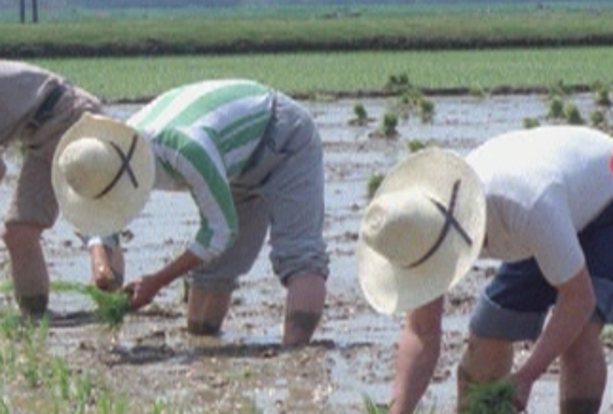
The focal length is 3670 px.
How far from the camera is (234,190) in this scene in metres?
15.2

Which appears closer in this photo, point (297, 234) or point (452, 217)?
point (452, 217)

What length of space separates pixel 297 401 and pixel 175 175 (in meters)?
1.30

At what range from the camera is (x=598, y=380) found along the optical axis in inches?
458

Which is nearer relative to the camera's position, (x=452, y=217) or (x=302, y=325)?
(x=452, y=217)

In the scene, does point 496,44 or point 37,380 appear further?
point 496,44

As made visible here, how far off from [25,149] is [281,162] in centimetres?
226

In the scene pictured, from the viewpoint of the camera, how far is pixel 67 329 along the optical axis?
1640 cm

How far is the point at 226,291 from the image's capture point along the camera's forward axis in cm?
1557

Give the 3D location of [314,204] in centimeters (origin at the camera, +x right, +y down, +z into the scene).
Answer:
(3, -1, 1496)

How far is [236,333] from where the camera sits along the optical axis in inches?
632

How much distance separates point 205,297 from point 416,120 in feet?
72.5

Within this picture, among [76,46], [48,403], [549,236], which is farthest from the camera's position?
[76,46]

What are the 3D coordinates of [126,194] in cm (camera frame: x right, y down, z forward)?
(-69, -5, 1404)

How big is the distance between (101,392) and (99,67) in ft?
140

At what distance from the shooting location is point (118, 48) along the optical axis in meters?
64.8

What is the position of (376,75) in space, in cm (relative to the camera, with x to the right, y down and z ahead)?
(98, -184, 5106)

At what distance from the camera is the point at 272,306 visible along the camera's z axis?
17392mm

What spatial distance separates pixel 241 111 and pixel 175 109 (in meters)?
0.35

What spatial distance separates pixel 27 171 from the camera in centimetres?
1668

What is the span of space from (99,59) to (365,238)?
5033cm

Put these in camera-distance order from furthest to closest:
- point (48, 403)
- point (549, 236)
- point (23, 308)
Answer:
point (23, 308) > point (48, 403) > point (549, 236)

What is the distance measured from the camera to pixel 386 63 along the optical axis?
2242 inches
